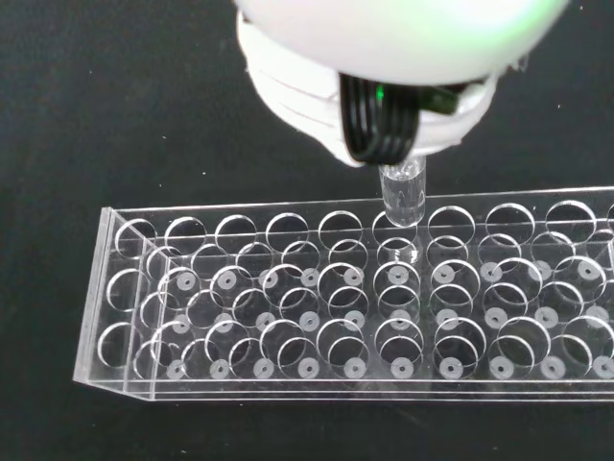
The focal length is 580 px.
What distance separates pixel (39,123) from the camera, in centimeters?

39.3

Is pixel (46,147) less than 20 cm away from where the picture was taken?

no

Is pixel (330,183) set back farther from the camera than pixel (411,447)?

yes

